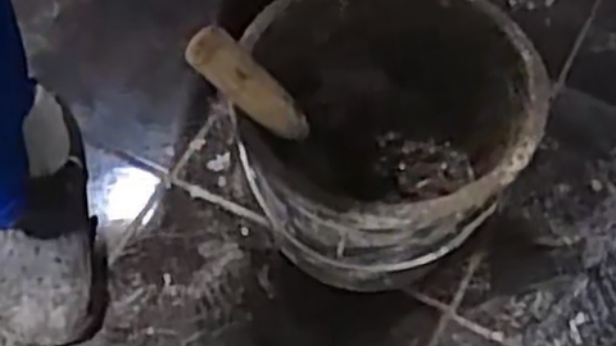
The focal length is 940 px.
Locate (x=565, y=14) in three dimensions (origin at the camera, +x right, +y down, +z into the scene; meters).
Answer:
(0.299, -0.185, 1.116)

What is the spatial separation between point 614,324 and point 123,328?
1.385 feet

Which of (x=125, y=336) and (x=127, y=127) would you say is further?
(x=127, y=127)

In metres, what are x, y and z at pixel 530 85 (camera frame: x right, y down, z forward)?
(0.179, -0.071, 0.772)

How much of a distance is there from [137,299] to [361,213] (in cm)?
27.6

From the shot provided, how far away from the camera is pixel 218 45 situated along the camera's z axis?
2.209 ft

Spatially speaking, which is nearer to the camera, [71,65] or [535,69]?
[535,69]

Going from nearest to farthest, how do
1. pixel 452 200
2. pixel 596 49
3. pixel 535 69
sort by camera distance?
pixel 452 200 → pixel 535 69 → pixel 596 49

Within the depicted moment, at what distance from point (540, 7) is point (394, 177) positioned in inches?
13.46

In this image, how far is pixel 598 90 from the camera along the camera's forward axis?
3.460 ft

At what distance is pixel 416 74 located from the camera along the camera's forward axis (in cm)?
87.2

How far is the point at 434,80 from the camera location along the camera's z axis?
86.1 centimetres

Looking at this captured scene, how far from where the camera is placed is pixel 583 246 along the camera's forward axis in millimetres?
937

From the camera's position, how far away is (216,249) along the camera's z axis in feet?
2.983

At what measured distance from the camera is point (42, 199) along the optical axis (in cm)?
84.7

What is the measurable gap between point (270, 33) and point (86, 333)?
1.050 feet

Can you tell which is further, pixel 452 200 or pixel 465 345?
pixel 465 345

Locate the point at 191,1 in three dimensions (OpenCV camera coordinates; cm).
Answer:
(-13.5, -19.9, 108.7)

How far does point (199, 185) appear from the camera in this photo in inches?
37.50

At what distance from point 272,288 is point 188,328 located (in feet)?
0.293

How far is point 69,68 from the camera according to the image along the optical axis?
1017 millimetres

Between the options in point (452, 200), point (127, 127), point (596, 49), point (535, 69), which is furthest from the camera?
point (596, 49)

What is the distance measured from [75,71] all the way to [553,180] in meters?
0.518
